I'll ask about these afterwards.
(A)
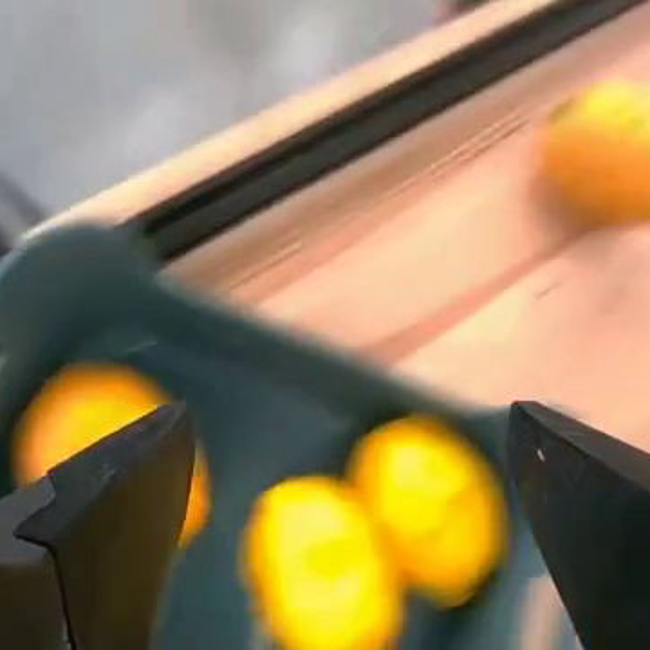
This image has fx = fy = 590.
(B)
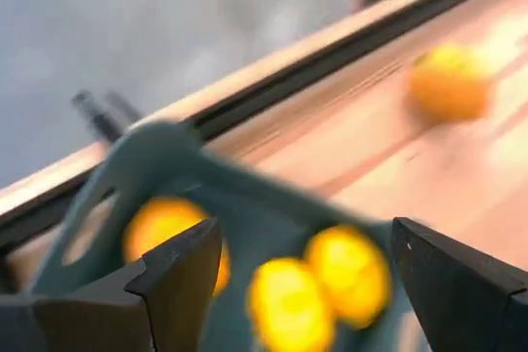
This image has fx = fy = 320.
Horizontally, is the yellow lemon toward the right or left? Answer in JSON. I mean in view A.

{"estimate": "right"}

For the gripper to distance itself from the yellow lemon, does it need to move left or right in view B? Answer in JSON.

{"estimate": "left"}

